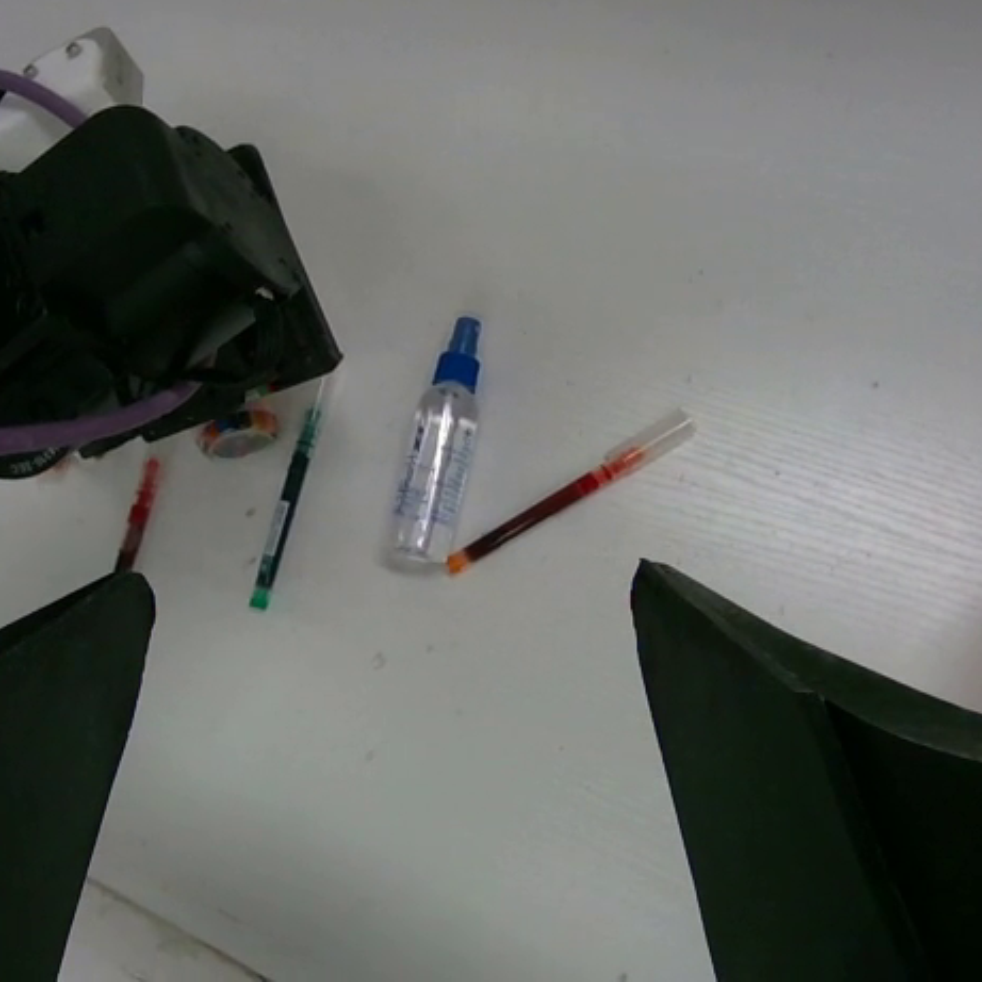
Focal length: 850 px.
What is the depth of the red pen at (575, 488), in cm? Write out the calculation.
Actual span ≈ 14.2 cm
Endpoints: (446, 566), (689, 420)
Span in pixels = √((689 - 446)² + (566 - 420)²) = 283 px
Depth = focal length × actual span / span in pixels = 850 × 14.2 / 283 = 42.7 cm
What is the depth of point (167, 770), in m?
0.435
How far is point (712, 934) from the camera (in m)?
0.112
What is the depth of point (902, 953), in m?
0.070
